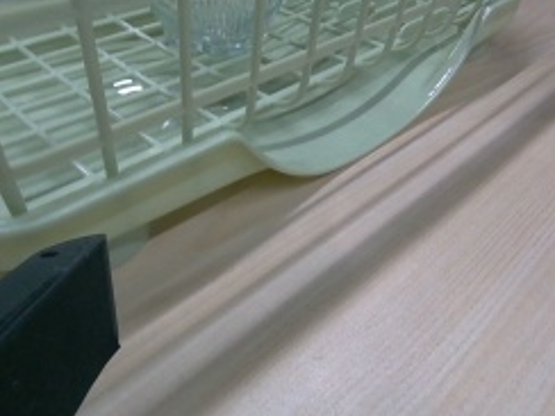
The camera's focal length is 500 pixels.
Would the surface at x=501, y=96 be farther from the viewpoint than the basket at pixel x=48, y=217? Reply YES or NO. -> YES.
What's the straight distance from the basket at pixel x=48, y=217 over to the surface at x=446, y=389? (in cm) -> 13.8 cm or so.
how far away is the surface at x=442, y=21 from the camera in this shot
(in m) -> About 0.295 m.
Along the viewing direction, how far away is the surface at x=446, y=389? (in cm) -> Close to 15.9 cm.
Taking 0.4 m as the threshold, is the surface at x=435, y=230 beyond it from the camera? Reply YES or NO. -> NO.
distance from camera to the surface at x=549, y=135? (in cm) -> Around 28.0 cm.
